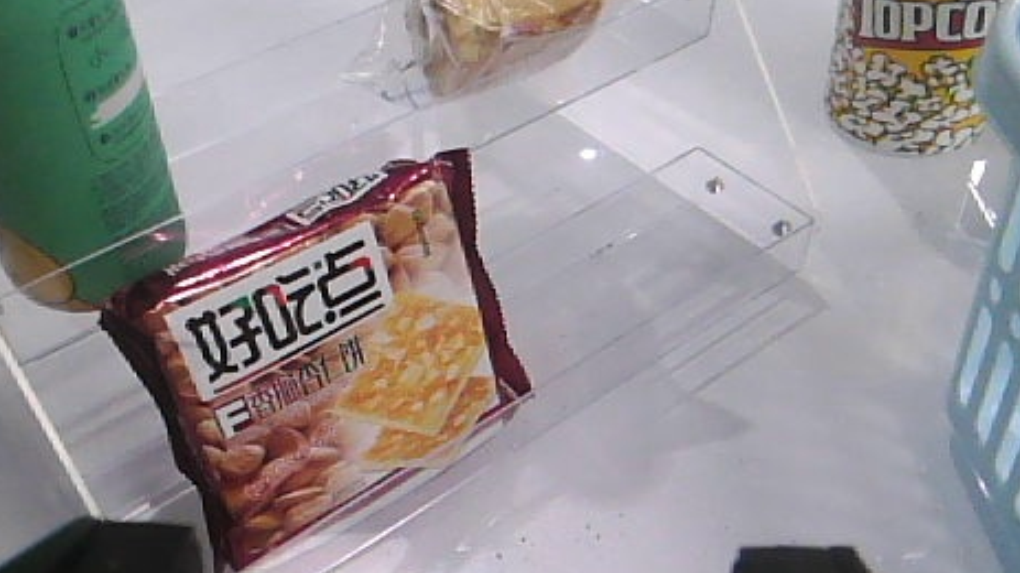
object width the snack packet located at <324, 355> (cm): 13
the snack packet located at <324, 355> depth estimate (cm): 38
